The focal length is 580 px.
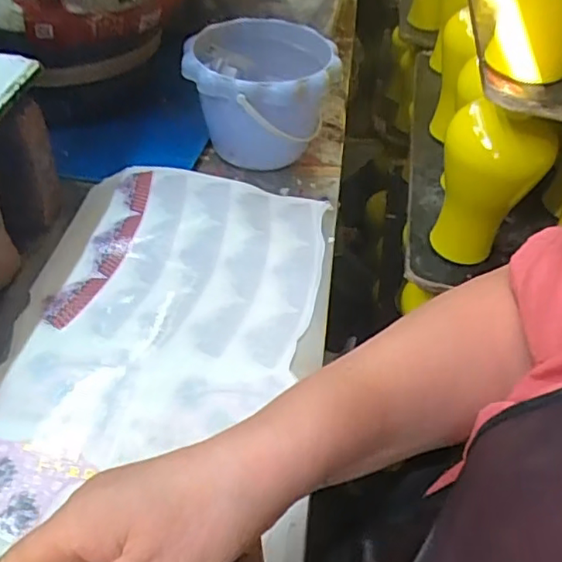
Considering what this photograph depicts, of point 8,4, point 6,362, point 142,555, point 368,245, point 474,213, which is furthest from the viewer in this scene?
point 368,245

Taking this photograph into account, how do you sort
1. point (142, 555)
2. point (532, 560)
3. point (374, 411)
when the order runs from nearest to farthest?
point (532, 560) → point (142, 555) → point (374, 411)

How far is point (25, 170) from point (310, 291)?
26.4 centimetres

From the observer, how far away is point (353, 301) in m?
1.253

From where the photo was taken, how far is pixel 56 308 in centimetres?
48.2

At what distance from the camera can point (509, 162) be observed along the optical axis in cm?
54.9

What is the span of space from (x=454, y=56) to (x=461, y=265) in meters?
0.310

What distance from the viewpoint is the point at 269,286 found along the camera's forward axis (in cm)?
51.6

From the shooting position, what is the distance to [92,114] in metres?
0.711

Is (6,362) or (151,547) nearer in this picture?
(151,547)

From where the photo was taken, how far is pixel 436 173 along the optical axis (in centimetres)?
80.2

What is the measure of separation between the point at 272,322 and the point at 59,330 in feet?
0.563

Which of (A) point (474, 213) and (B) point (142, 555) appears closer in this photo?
(B) point (142, 555)

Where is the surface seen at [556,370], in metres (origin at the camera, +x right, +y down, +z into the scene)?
(0.140, 0.045, 0.296)

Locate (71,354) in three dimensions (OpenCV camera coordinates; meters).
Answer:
(-0.161, 0.057, 0.447)

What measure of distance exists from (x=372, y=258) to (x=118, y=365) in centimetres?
86.6

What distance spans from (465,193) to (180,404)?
0.344 meters

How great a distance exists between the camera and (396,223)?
1.204 m

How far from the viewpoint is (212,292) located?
0.511 m

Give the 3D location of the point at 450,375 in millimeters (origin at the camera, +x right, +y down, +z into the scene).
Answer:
(92, 51, 316)

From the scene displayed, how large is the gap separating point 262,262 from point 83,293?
6.25 inches

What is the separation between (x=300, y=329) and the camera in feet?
1.591

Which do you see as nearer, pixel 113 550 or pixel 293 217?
pixel 113 550
